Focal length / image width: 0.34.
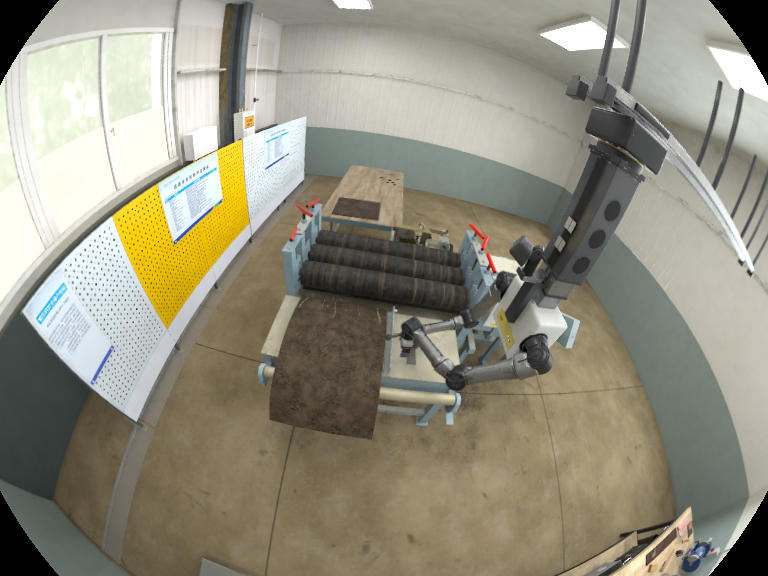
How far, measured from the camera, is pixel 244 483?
140.6 cm

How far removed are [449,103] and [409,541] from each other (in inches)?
269.13

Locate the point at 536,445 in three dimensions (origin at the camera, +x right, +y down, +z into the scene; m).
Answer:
(1.500, 1.550, 1.944)

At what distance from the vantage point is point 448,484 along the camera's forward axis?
1666 mm

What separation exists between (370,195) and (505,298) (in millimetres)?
2746

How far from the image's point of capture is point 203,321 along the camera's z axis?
2.405 m

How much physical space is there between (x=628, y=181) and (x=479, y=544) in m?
2.479

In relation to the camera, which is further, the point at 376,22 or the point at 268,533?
the point at 376,22

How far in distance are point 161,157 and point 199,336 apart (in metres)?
2.370

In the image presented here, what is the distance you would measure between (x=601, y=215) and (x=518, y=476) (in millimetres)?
2278

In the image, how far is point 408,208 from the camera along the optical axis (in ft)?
16.855

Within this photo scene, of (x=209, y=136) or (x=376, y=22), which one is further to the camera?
(x=376, y=22)

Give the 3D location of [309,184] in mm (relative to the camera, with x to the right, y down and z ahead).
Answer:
(-1669, -2319, 5394)

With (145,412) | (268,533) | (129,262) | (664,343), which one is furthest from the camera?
(664,343)

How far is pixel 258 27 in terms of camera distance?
271.0 cm

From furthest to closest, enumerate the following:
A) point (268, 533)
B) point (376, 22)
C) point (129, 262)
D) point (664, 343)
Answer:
point (376, 22) → point (664, 343) → point (129, 262) → point (268, 533)

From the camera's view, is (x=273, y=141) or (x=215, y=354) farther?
(x=273, y=141)

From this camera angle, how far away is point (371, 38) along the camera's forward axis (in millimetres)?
3665

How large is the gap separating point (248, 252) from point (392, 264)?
96.41 inches

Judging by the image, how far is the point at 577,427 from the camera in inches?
81.89

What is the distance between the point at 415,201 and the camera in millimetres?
5478

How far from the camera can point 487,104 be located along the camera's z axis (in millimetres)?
4451

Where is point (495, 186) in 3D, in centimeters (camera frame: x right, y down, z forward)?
(276.5, -251.7, 575.9)
